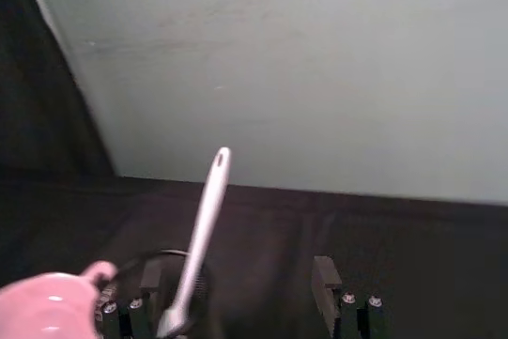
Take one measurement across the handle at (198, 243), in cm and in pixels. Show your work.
Physical size ≈ 13.3 cm
Opposite edges: (179, 309), (226, 147)
Apparent size = sqrt((226 - 179)^2 + (309 - 147)^2) = 169 px
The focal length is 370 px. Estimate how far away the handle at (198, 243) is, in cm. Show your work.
Distance from the camera = focal length * physical size / apparent size = 370 * 13.3 / 169 = 29.1 cm
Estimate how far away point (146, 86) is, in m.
0.908
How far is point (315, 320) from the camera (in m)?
0.345
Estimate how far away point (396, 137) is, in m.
0.718
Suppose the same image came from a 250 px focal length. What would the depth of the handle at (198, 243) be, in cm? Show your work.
Distance from the camera = focal length * physical size / apparent size = 250 * 13.3 / 169 = 19.7 cm
